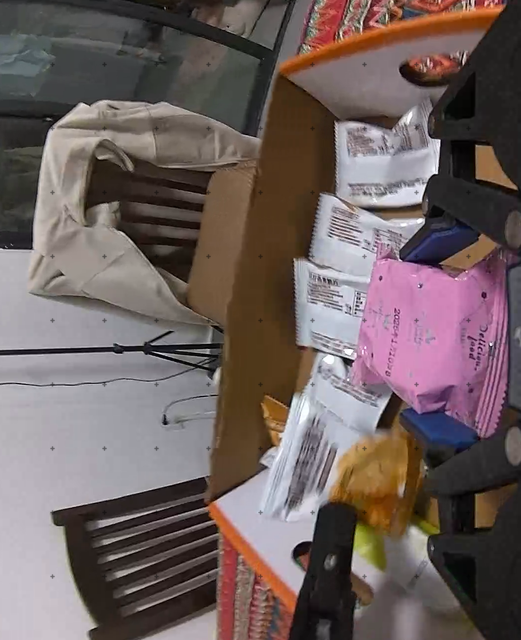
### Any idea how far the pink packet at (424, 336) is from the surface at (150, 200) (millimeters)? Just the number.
881

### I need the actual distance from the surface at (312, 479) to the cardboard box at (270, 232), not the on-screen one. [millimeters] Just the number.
164

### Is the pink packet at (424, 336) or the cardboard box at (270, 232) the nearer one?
pink packet

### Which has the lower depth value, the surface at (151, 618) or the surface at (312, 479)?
surface at (312, 479)

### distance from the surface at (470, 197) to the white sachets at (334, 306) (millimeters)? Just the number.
150

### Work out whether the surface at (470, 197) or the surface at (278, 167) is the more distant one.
surface at (278, 167)

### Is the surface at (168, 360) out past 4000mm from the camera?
no

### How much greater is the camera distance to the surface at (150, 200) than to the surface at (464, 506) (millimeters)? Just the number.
802

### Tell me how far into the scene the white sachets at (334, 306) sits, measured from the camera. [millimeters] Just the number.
215

